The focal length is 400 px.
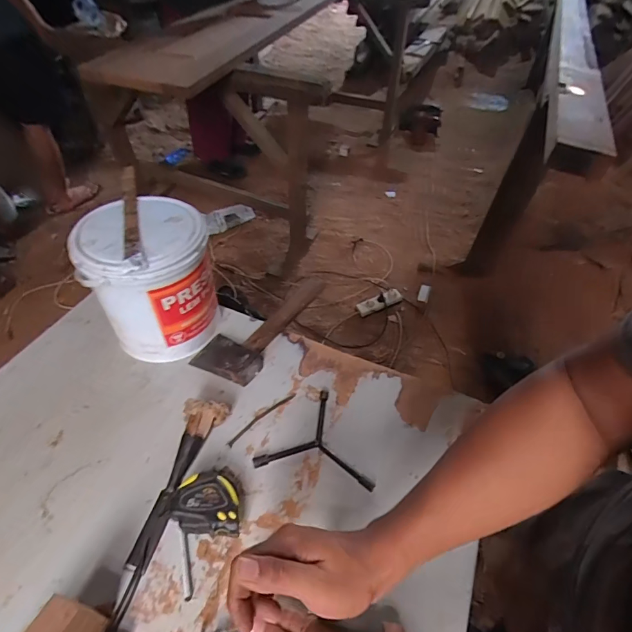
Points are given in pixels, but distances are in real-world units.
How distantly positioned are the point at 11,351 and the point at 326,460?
152.2cm

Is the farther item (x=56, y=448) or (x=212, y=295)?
(x=212, y=295)

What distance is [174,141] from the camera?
7.851 ft

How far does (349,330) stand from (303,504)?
1.111 m

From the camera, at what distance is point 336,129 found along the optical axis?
245.8 centimetres

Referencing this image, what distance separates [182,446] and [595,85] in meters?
1.109

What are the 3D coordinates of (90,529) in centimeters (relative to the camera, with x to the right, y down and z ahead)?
(-27.1, 25.7, 48.1)

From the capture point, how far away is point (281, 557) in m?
0.321

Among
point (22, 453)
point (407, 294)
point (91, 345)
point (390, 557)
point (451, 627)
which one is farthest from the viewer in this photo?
point (407, 294)

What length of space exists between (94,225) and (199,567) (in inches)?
18.30

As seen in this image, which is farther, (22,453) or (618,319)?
(618,319)

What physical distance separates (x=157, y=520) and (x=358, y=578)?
0.274 m

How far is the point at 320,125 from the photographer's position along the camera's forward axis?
2.323 m

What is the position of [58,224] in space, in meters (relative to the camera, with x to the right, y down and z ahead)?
(-1.279, -0.456, 1.989)

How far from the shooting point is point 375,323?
5.313 ft

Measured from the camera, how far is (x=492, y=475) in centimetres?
34.6

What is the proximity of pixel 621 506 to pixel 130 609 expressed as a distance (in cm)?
52.8

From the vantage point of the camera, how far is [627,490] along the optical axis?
0.430 m

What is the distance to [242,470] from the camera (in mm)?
538

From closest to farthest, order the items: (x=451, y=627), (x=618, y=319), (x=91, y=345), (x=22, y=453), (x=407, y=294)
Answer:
(x=451, y=627) → (x=22, y=453) → (x=91, y=345) → (x=618, y=319) → (x=407, y=294)

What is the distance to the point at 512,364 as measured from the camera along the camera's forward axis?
1.365 m

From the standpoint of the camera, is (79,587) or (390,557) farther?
(79,587)

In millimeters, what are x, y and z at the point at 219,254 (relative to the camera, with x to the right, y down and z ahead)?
(-475, -303, 1974)
